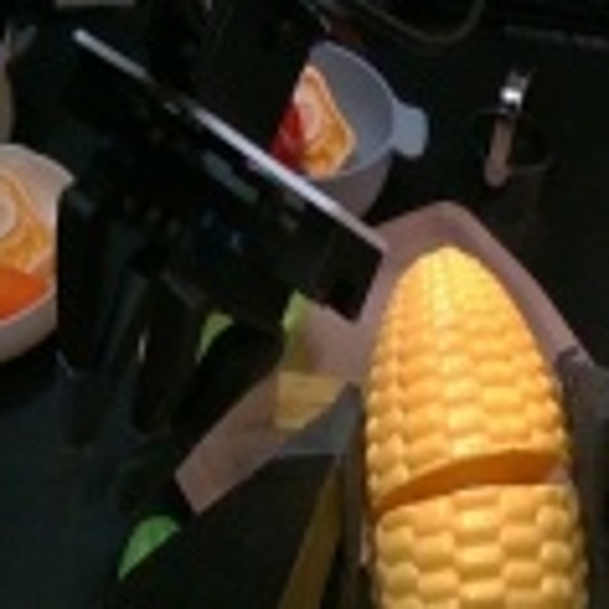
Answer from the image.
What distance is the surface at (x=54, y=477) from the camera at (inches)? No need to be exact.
Approx. 15 in.

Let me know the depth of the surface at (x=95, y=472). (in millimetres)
Approx. 378 mm.

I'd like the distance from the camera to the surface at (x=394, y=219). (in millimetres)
Approx. 483 mm.

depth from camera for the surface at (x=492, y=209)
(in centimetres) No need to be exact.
Approx. 49 cm.

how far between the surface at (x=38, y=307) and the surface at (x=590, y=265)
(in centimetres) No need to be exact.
Approx. 30 cm.

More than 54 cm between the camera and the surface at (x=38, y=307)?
No.

